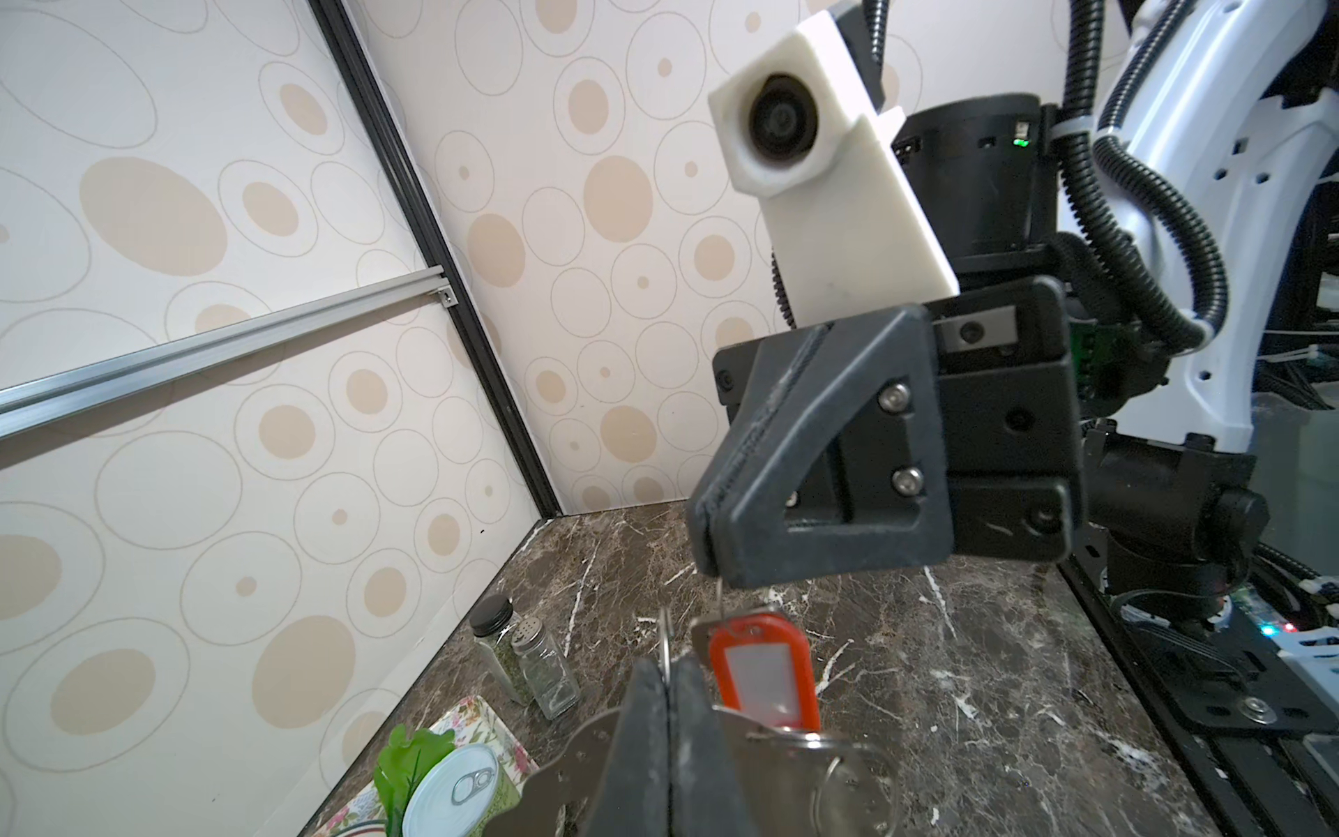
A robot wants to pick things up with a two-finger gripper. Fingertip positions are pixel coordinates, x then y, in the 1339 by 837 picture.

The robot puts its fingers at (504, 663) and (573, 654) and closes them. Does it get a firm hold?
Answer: No

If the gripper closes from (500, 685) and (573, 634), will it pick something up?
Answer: Yes

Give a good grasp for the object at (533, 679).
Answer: [[467, 671], [536, 606]]

